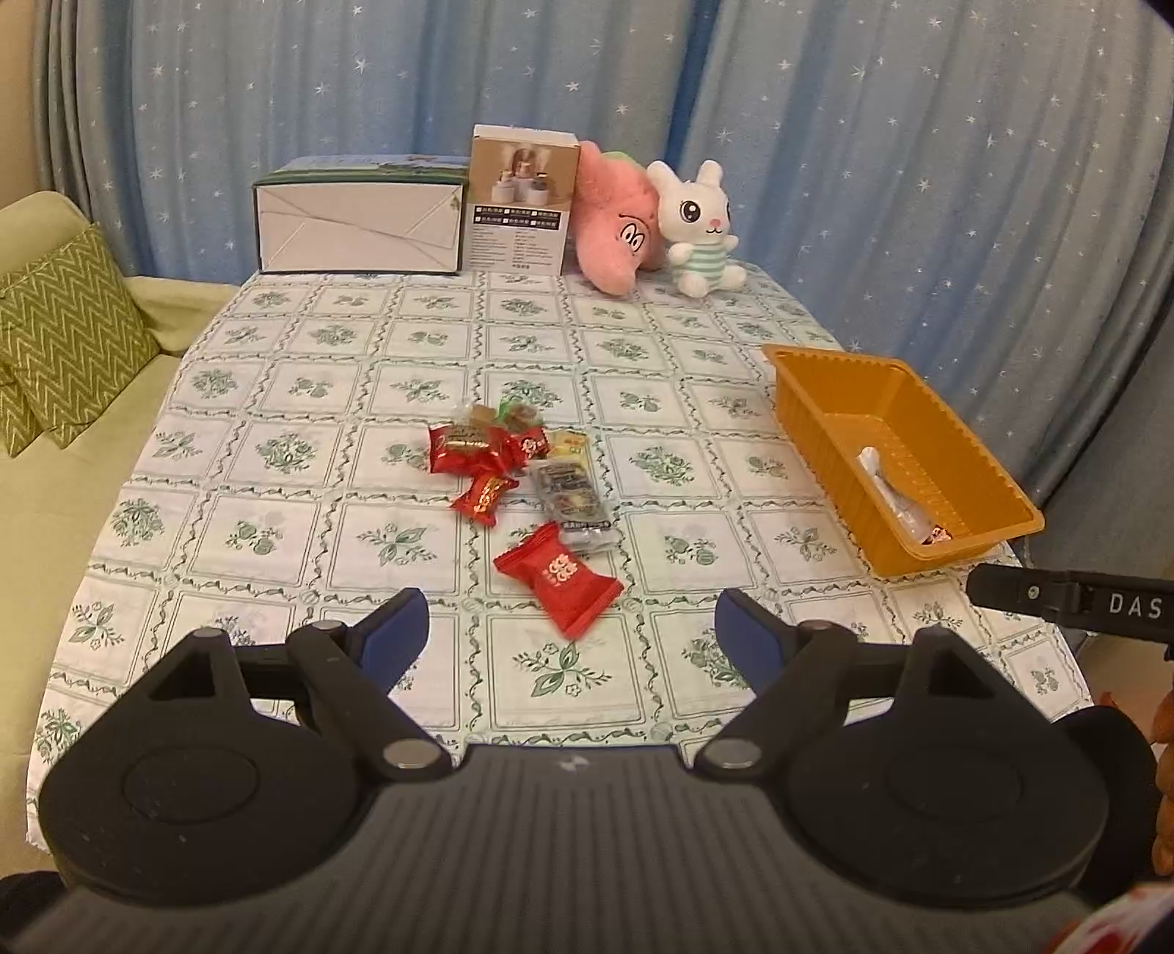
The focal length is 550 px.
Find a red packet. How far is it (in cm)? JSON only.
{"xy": [572, 594], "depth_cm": 32.0}
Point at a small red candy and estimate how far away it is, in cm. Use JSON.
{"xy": [478, 501], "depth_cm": 37.3}
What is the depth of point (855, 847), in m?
0.041
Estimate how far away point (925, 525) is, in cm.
39.5
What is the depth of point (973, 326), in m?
0.961
